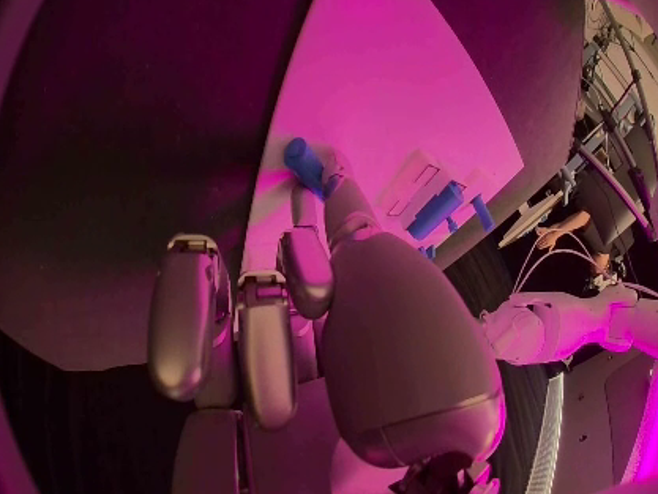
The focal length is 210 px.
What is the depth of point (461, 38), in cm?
8.8
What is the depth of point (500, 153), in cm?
21.3
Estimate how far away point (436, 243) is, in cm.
37.8
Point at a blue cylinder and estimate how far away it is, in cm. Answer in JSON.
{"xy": [297, 155], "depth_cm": 10.2}
